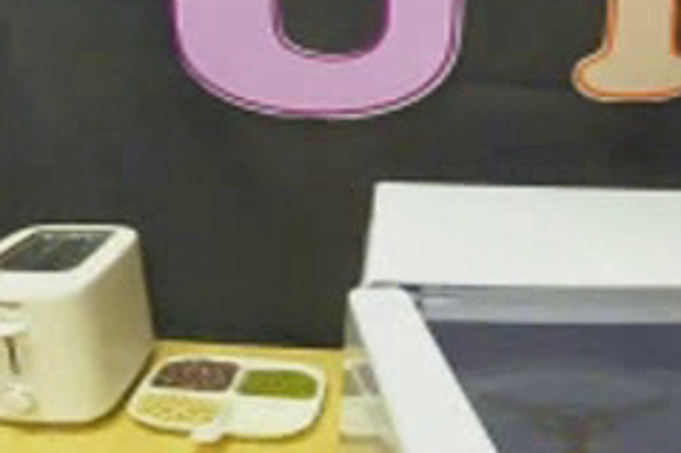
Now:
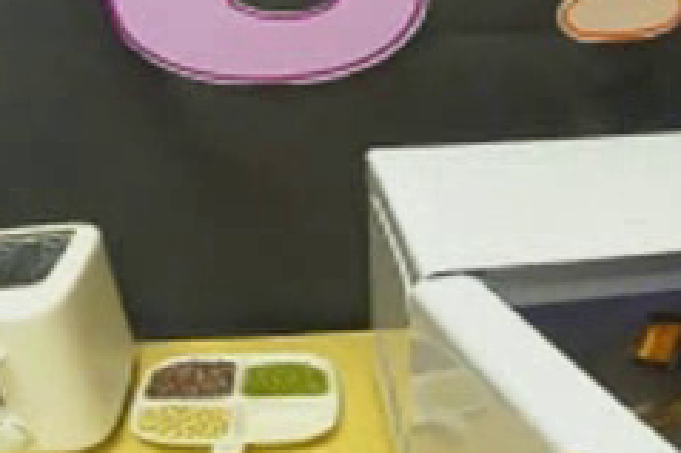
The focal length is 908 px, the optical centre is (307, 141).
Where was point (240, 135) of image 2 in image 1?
[278, 160]
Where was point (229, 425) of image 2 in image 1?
[215, 416]
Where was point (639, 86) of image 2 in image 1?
[651, 145]
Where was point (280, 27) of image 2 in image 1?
[323, 66]
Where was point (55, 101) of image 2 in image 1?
[119, 116]
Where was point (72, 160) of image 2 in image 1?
[127, 170]
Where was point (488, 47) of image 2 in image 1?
[511, 98]
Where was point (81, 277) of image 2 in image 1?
[109, 270]
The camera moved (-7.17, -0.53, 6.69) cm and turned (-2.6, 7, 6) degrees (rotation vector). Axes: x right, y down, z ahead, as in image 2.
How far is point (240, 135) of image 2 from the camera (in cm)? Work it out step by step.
Match in image 1: (278, 160)
Lens distortion: small
Without the rotation = (278, 160) rotated by (2.6, -7, -6) degrees = (166, 128)
Shift in x = 166 - 240 = -74 px
Pixels from centre = 166 - 307 = -141 px
Depth = (focal length · move right - pixels from centre · move ahead) / shift = (908 · (-7.17) - (-141) · 6.69) / (-74) = (-6510.36 - (-943.29)) / (-74) = -5567.07 / (-74) = 75.2 cm
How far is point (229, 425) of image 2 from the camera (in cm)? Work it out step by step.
Match in image 1: (215, 416)
Lens distortion: too large to triangulate
Depth by eye ≈ 65.5 cm
